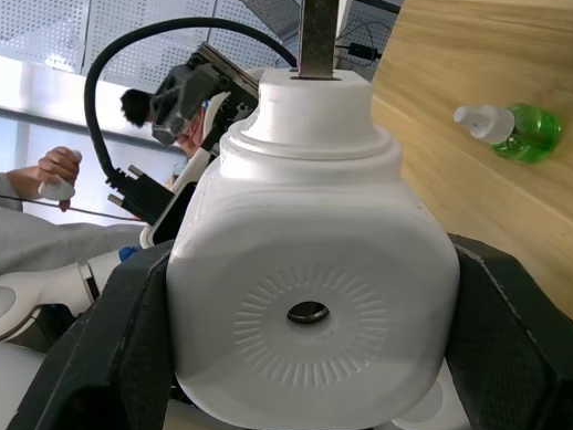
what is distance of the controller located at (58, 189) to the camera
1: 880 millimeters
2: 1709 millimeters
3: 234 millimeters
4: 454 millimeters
1
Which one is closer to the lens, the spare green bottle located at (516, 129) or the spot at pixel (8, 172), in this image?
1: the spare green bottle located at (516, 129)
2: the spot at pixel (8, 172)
1
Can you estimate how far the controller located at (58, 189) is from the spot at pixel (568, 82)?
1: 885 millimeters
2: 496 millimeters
1
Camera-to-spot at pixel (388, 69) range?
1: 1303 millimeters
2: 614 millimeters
2
